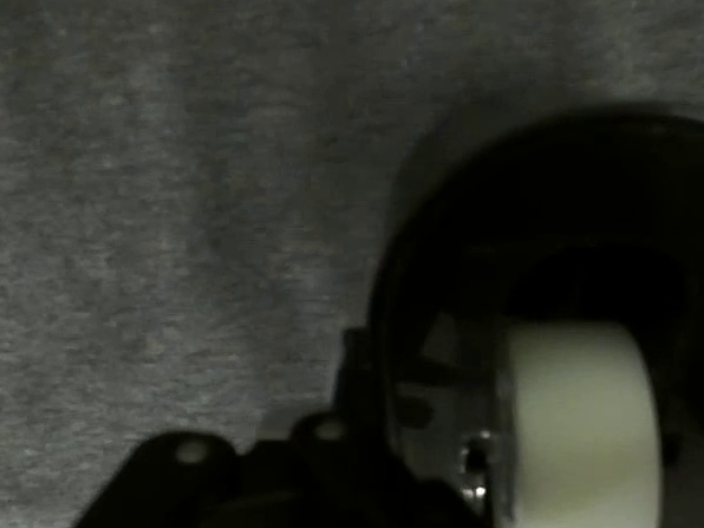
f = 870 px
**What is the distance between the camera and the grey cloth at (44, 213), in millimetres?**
The camera is separated from the grey cloth at (44, 213) by 198 mm.

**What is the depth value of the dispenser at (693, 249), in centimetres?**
Looking through the camera, the dispenser at (693, 249) is about 13 cm away.

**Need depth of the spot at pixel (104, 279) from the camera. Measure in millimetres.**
The depth of the spot at pixel (104, 279) is 204 mm.

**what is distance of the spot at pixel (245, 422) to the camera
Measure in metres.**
Along the camera's viewing axis, the spot at pixel (245, 422) is 0.22 m out.

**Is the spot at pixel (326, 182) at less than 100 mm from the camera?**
nope

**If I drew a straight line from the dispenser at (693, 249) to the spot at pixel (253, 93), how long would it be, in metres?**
Measured point to point, the dispenser at (693, 249) and the spot at pixel (253, 93) are 0.10 m apart.

